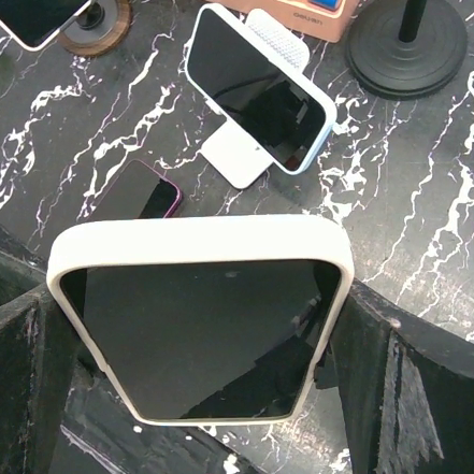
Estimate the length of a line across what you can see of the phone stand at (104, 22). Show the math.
True size ~ 8.6 cm
Edge pixels: (73, 52), (128, 1)
Size in the image = sqrt((128 - 73)**2 + (52 - 1)**2) = 75 px
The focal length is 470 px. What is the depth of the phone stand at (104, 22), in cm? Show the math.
Depth = focal length * true size / size in the image = 470 * 8.6 / 75 = 53.9 cm
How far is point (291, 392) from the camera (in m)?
0.159
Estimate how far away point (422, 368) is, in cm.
7.5
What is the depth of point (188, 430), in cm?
43.3
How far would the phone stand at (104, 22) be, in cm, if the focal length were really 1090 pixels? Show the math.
Depth = focal length * true size / size in the image = 1090 * 8.6 / 75 = 125.0 cm
